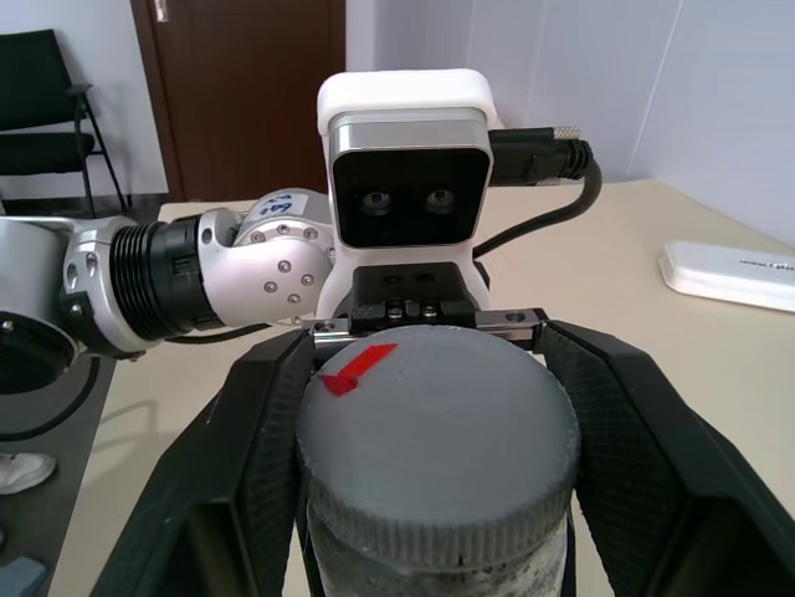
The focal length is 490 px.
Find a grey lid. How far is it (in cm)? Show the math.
Position in the image: (434, 434)
Edges: (301, 447), (578, 447)
Apparent size = 578 − 301 = 277 px
Real size ≈ 4.3 cm
Depth = focal length × real size / apparent size = 490 × 4.3 / 277 = 7.6 cm
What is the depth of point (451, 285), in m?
0.145
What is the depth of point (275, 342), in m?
0.092
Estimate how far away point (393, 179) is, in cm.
12.1
